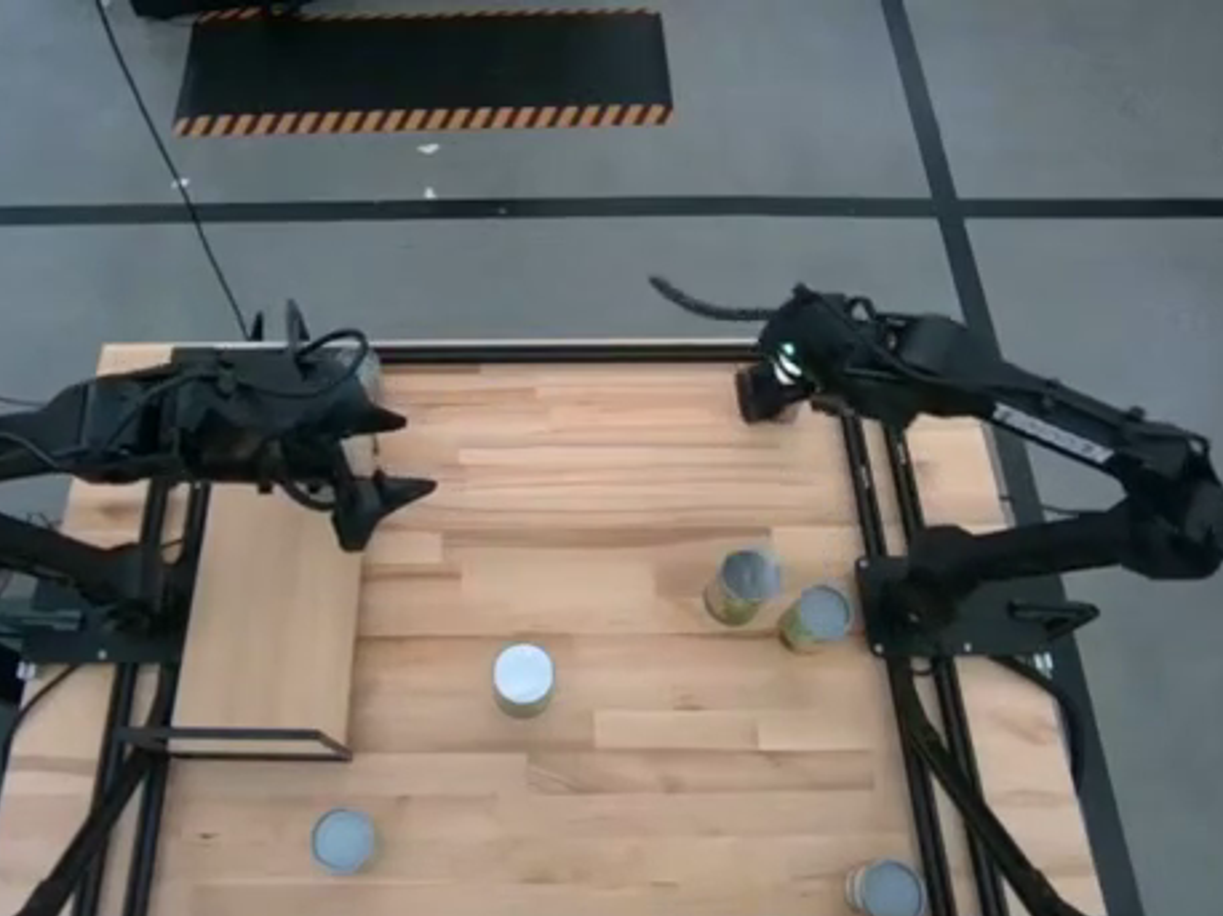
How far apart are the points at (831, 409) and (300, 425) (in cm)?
50.2
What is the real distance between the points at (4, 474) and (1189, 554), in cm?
91.7
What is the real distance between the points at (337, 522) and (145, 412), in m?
0.161
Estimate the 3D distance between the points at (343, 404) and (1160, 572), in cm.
67.7
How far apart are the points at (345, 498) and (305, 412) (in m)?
0.074
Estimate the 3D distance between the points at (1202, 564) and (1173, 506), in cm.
7.3
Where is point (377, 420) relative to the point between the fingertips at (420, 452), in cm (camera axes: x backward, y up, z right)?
-0.7, 2.9, -4.0
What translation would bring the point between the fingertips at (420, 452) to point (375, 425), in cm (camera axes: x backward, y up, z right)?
-1.0, 2.5, -4.3
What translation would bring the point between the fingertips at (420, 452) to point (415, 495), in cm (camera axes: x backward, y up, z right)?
3.7, -3.8, 0.0
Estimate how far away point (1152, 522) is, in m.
0.666
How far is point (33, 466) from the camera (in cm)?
63.3
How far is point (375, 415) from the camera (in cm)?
77.0
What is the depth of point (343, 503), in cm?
66.4
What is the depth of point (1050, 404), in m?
0.673
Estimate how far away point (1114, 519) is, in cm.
73.5
